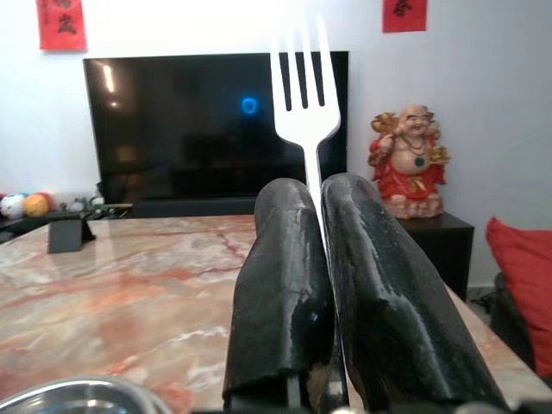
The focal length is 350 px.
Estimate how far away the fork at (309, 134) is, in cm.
12.3
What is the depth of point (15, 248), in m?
0.75
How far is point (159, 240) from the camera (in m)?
0.77
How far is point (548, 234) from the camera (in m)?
0.89
